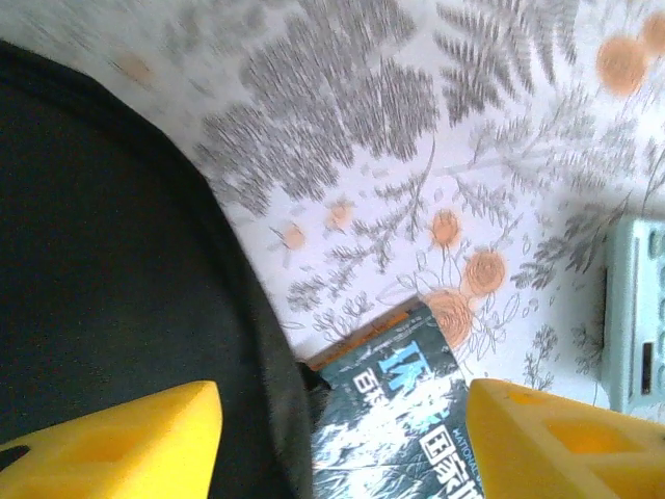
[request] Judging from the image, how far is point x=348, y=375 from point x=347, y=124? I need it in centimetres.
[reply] About 14cm.
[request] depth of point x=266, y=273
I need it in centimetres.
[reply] About 22cm.
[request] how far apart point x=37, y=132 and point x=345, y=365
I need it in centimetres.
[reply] About 20cm.
